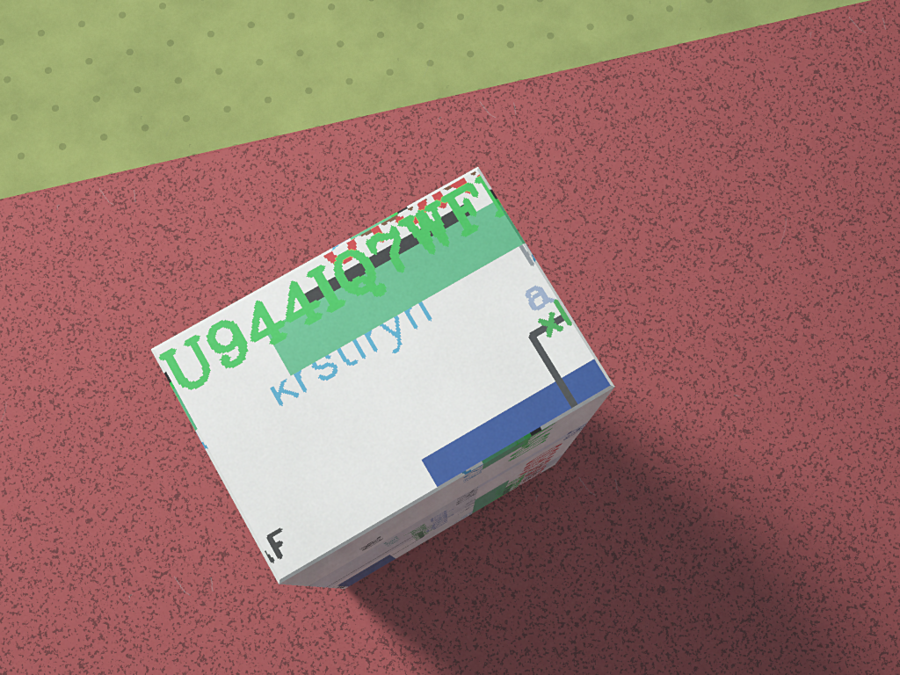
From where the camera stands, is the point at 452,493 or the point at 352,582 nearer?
the point at 452,493

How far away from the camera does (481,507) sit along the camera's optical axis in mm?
463

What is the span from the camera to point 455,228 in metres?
0.304

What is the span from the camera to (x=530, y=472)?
42.9cm

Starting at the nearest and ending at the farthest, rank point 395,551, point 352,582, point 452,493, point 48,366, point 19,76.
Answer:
point 452,493 < point 395,551 < point 352,582 < point 48,366 < point 19,76

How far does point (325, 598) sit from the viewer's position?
1.516 ft

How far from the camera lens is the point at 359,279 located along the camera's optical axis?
0.989 ft

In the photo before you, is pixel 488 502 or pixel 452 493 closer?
pixel 452 493

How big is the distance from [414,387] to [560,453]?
0.137m

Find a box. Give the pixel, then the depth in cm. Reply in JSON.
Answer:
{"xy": [387, 387], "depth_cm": 29.6}

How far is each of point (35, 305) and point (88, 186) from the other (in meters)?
0.052

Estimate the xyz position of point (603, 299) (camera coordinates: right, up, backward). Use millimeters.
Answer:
(61, 15, -486)

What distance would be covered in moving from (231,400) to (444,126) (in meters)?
0.234

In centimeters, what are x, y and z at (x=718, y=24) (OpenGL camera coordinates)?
(26.3, 30.7, -120.6)

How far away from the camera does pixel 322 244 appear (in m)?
0.490

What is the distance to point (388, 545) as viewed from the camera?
0.374 m

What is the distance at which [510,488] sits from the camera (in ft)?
1.479
